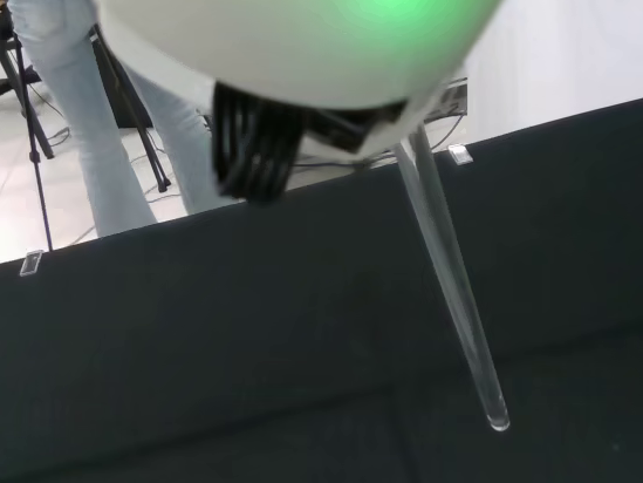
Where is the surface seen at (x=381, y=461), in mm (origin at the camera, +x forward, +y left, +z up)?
(487, -40, -149)

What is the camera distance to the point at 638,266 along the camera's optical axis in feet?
1.96

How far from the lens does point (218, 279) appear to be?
705 mm

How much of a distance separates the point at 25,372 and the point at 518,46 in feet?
3.37

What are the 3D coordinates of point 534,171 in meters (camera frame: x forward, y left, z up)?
(0.748, -0.220, 0.072)

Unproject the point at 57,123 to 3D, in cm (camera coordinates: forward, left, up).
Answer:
(336.6, 123.7, 55.4)

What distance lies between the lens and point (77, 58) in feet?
5.15

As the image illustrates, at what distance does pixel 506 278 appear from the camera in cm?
61.7

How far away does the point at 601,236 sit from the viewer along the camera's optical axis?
0.64 m

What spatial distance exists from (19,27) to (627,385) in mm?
1399

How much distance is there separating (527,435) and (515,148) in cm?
40.0

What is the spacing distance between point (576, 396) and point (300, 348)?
217mm

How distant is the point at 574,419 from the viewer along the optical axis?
0.48 meters

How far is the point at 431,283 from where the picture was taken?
63.2cm

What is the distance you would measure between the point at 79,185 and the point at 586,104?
83.36 inches

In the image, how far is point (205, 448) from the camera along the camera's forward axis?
528mm

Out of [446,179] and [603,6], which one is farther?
[603,6]

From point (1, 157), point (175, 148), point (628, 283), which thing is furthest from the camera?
point (1, 157)

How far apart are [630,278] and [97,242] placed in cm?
55.5

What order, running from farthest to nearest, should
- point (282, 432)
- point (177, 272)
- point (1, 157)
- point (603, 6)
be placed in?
point (1, 157) > point (603, 6) > point (177, 272) > point (282, 432)

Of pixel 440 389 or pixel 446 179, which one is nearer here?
pixel 440 389

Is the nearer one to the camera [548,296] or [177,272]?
[548,296]

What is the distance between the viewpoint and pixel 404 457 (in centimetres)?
48.5
